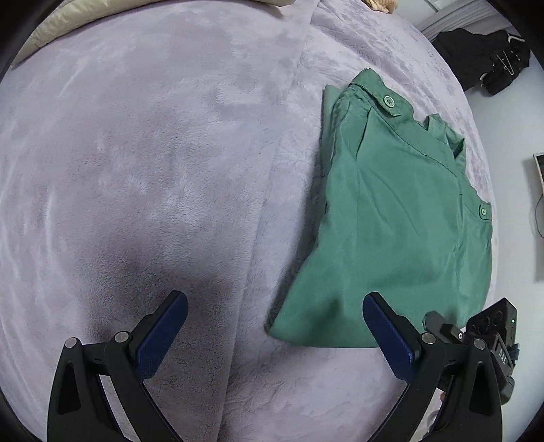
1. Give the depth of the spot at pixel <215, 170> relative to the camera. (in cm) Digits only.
13.9
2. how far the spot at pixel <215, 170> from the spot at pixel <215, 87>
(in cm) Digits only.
7.6
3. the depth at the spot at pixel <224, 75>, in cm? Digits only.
14.1
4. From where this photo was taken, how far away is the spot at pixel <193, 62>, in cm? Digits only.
12.6
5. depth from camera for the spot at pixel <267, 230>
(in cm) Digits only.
16.3
